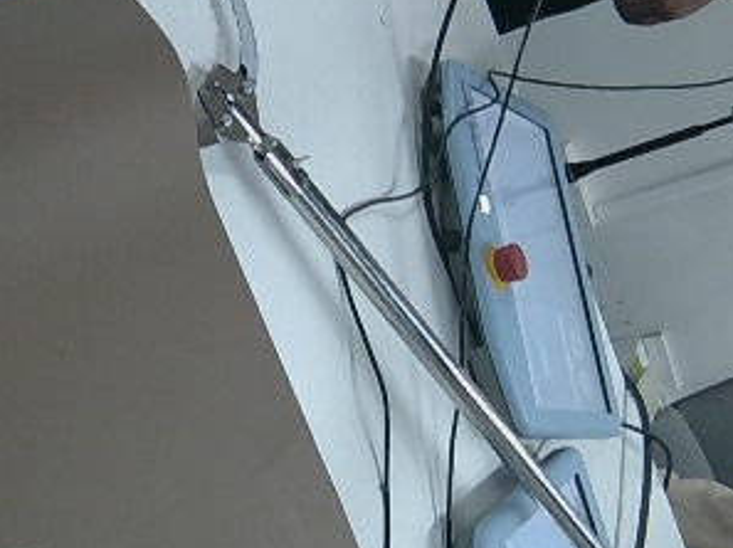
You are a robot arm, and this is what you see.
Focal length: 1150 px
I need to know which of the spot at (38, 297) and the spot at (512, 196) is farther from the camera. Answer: The spot at (512, 196).
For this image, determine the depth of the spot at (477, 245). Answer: Approximately 87.0 centimeters.
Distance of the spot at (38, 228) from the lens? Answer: Approximately 37.4 centimeters.
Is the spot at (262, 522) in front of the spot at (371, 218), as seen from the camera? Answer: Yes.
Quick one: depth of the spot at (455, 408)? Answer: Approximately 83.8 centimeters.
